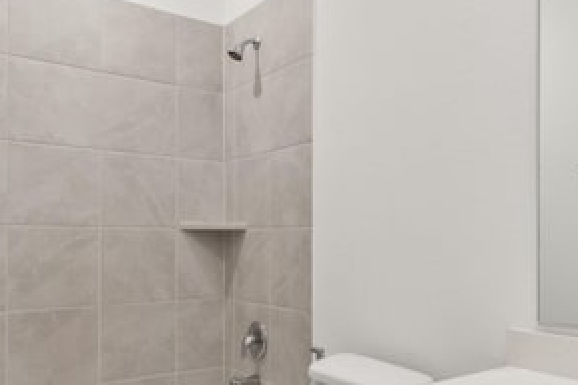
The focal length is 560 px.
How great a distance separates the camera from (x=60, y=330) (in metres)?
2.42

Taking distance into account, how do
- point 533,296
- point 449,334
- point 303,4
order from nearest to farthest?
point 533,296
point 449,334
point 303,4

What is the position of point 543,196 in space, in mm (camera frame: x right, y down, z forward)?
(629, 10, 1295)

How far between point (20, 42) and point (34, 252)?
0.83 metres

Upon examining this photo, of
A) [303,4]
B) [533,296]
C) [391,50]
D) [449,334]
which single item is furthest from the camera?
[303,4]

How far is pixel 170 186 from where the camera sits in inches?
107

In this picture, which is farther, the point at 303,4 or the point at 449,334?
the point at 303,4

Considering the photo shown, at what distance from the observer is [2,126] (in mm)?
2398

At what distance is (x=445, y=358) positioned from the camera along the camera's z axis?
1545 mm

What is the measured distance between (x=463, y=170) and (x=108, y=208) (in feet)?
5.34

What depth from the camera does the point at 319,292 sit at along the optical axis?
6.94 feet

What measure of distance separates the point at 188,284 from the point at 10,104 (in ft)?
3.33

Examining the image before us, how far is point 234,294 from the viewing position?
108 inches

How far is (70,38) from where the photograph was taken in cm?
255

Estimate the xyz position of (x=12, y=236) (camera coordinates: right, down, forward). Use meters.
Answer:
(-1.05, 0.18, 2.38)

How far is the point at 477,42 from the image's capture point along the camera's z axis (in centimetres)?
150

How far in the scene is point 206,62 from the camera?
2853mm

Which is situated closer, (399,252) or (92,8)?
(399,252)

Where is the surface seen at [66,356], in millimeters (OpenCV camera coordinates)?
(-890, 683, 2426)

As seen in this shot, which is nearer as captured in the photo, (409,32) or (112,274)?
(409,32)

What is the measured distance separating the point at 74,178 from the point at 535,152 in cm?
190

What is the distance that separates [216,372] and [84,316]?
66 cm

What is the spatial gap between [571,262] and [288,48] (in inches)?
60.4
